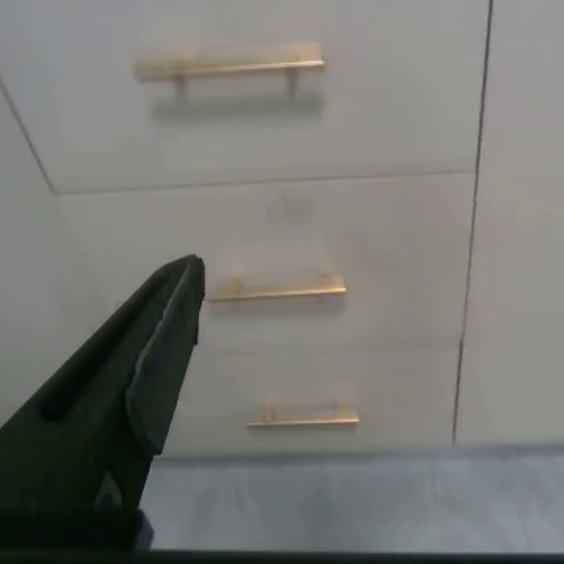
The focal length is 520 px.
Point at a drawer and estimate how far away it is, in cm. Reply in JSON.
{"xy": [370, 118], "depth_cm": 41.4}
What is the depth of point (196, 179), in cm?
44.9
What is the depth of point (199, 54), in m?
0.384
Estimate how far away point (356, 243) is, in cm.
48.7
